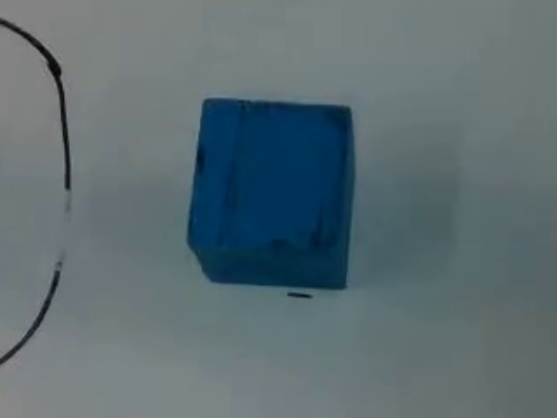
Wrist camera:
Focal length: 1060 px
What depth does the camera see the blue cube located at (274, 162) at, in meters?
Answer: 0.343 m.
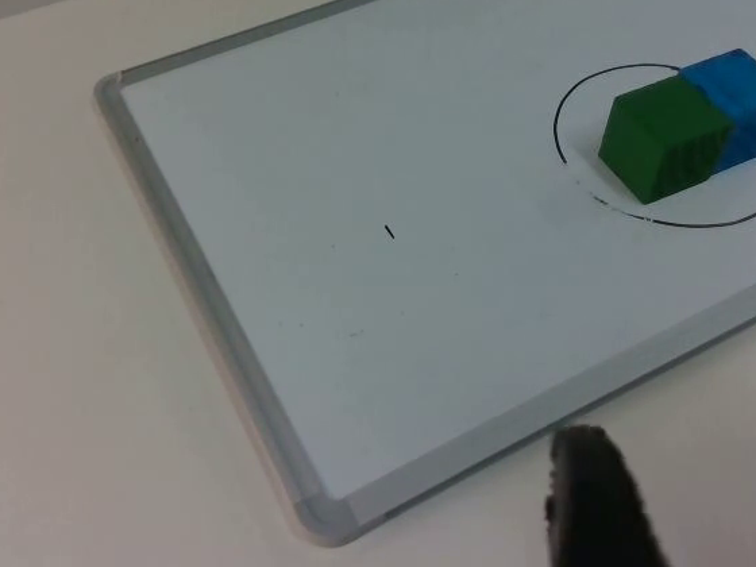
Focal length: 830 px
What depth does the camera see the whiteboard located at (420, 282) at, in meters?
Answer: 0.484 m.
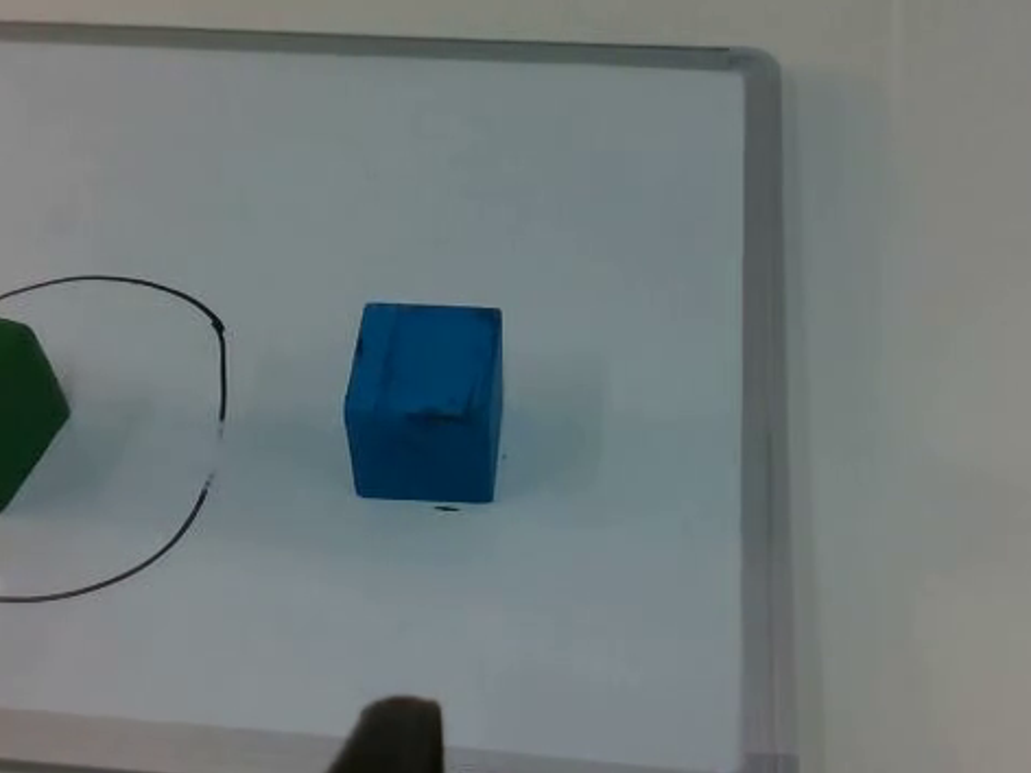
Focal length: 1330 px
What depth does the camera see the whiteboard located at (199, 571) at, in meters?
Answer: 0.465 m.
